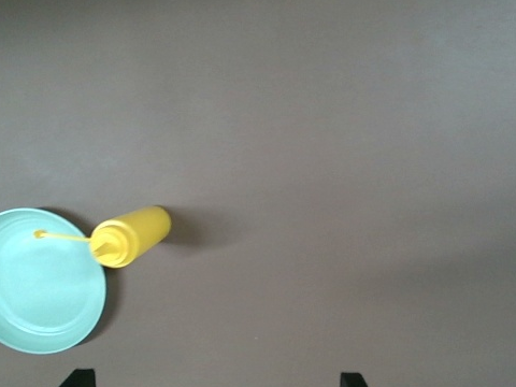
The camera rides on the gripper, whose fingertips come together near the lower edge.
Question: The yellow squeeze bottle at [133, 237]: nearer than 6.8 inches to the end effector's fingertips? Answer yes or no.
Answer: no

